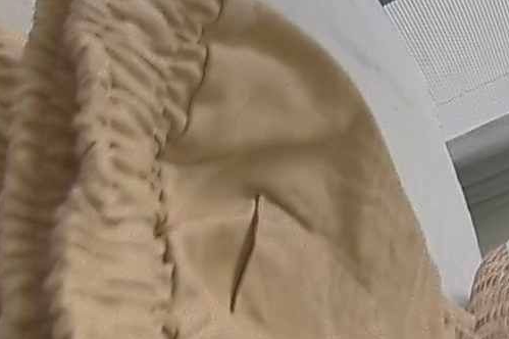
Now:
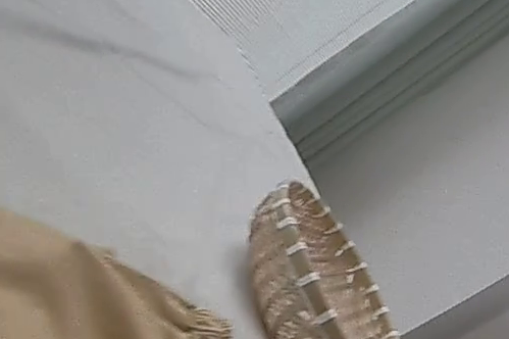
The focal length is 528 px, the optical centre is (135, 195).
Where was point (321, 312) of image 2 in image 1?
out of view
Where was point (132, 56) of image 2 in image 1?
[383, 79]
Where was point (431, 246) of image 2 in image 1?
out of view
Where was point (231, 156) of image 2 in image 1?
[441, 199]
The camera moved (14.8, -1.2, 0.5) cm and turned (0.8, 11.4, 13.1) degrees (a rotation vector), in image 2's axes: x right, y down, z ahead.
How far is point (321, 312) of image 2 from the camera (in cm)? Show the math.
Match in image 1: out of view, so can't triangulate
Estimated depth ≈ 44.5 cm
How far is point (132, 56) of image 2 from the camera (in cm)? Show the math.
Match in image 1: (383, 79)
Lens distortion: too large to triangulate
Estimated depth ≈ 66.4 cm
